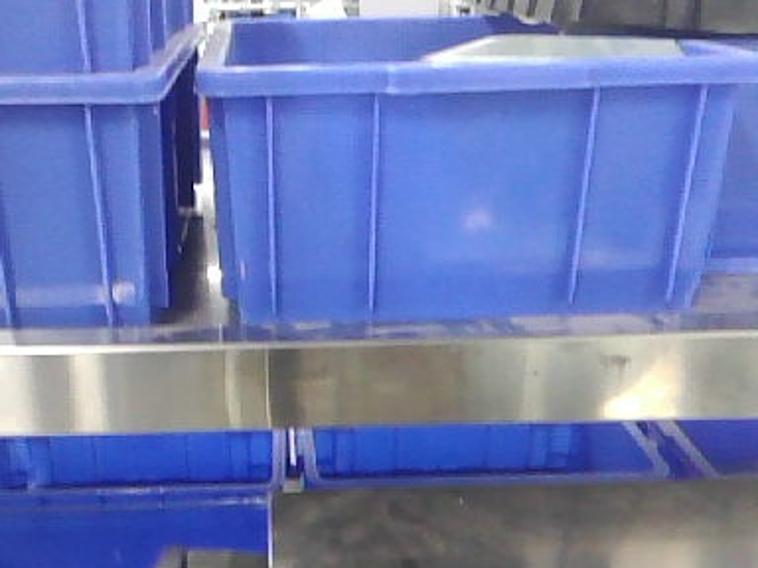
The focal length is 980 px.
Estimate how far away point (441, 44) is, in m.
0.910
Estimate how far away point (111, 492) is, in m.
1.145
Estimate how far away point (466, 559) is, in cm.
56.7
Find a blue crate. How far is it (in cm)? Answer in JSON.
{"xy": [395, 188], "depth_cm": 62.6}
